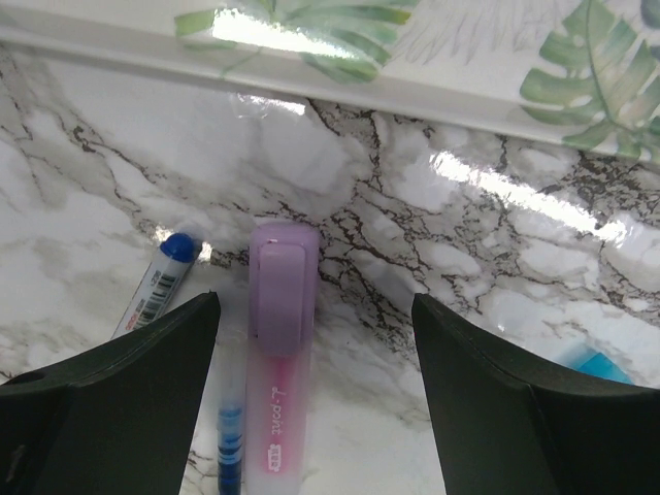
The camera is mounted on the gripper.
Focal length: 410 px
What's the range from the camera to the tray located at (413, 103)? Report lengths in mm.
119 millimetres
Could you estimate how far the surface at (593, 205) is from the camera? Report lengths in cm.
14.6 centimetres
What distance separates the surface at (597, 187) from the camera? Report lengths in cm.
14.4 centimetres
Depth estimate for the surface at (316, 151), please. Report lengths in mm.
138 millimetres
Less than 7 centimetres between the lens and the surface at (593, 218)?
No
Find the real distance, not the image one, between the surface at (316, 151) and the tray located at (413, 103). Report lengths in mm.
36 millimetres
